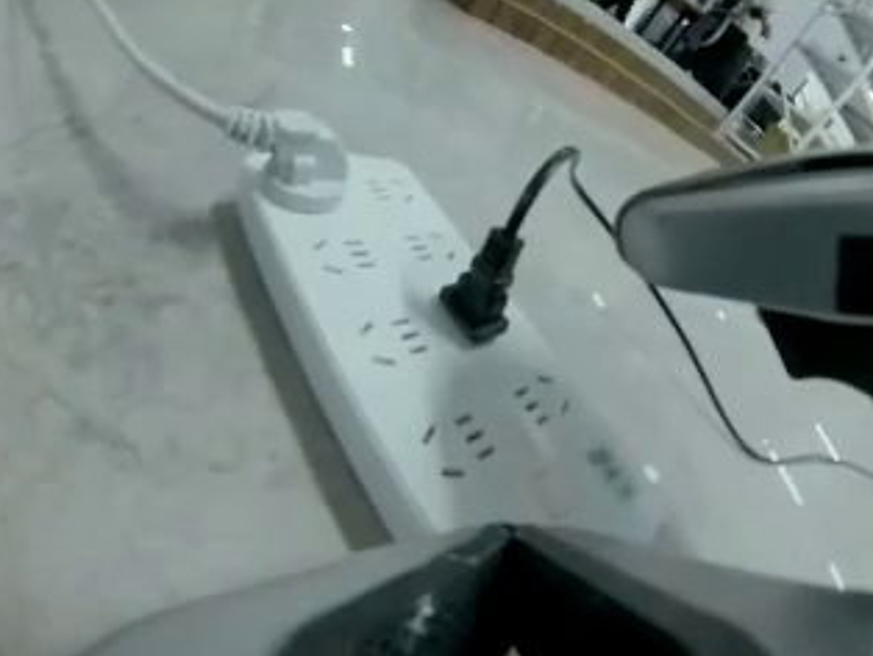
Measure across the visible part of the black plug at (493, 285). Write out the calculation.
True size ≈ 3.6 cm
Opposite edges: (459, 327), (521, 252)
Size in pixels = √((521 − 459)² + (327 − 252)²) = 97 px
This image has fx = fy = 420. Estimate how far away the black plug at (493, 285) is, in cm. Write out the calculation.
Depth = focal length × true size ÷ size in pixels = 420 × 3.6 ÷ 97 = 15.6 cm
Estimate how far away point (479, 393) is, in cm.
14.1
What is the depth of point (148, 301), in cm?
12.8
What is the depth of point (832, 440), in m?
0.360
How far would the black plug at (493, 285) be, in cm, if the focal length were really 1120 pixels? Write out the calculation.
Depth = focal length × true size ÷ size in pixels = 1120 × 3.6 ÷ 97 = 41.6 cm
